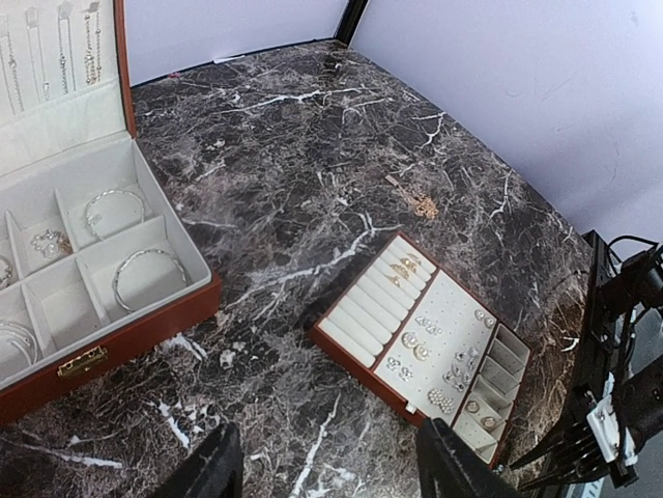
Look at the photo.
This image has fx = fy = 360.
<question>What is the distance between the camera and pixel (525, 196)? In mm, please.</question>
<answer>572</answer>
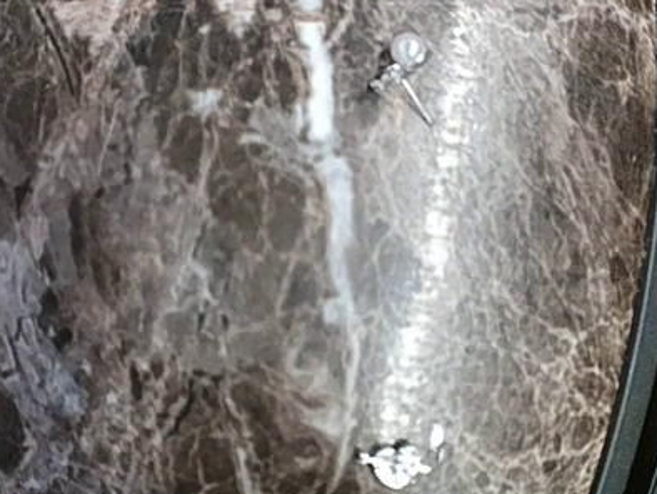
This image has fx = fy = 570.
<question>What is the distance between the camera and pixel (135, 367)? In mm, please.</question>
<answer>100</answer>
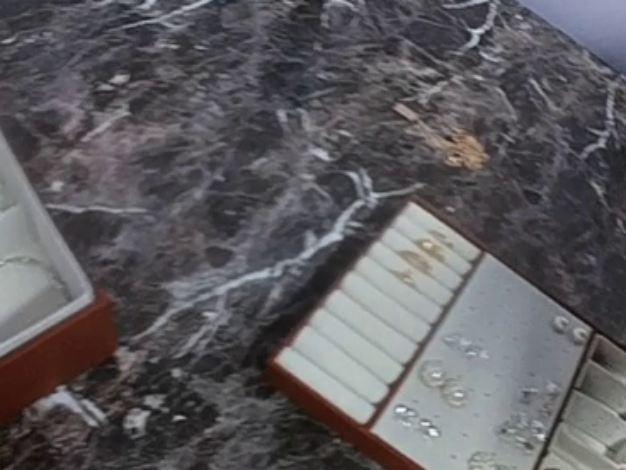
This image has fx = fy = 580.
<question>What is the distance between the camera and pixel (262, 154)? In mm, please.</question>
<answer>402</answer>
